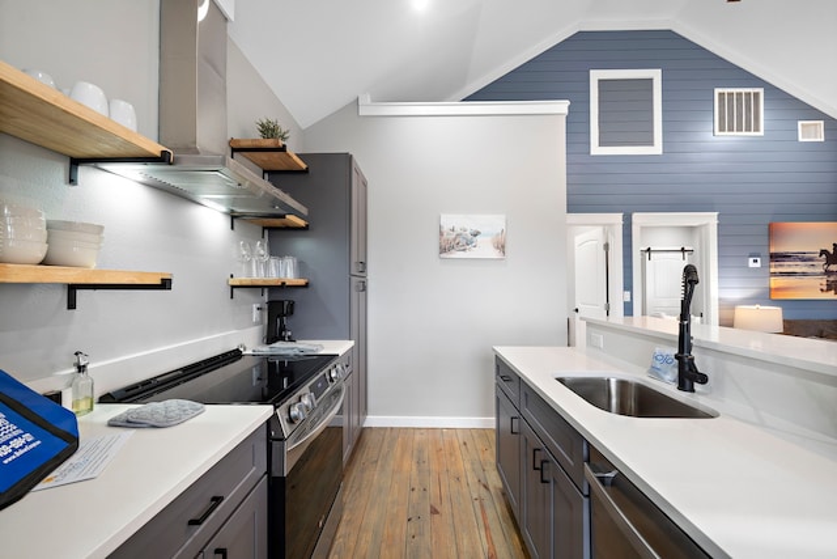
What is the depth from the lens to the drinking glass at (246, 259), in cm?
234.6
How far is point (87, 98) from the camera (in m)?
1.109
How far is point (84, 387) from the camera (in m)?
1.157
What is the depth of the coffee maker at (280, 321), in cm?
260.2
